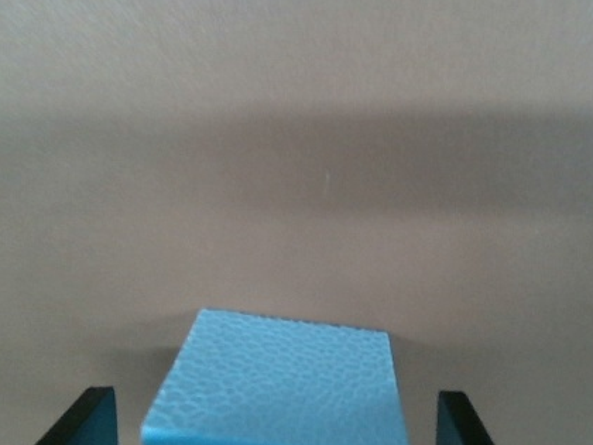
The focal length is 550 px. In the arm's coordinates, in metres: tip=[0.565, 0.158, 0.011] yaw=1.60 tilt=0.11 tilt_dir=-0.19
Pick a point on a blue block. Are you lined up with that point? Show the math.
Blue block: at (271, 421)
Where the gripper would land: (282, 403)
Offset right in the picture ≈ 0.000 m
Offset up in the picture ≈ 0.016 m, after correcting for the viewing angle (in raw pixels, the point is below the landing spot)
Picture right, in the arm's axes = (cos(yaw), sin(yaw)) = (cos(1.60), sin(1.60)) = (-0.029, 1.000)
Picture up, in the arm's axes = (-sin(yaw), cos(yaw)) = (-1.000, -0.029)
Move = offset right * picture right + offset up * picture up = 0.000 * (-0.029, 1.000) + 0.016 * (-1.000, -0.029) = (-0.016, 0.000) m
New position = tip + move = (0.565, 0.158) + (-0.016, 0.000) = (0.549, 0.158) m
Length of the move = sqrt((-0.016)^2 + 0.000^2) = 0.016 m
Lined up (within 0.02 m)? 0.016 < 0.02, so yes
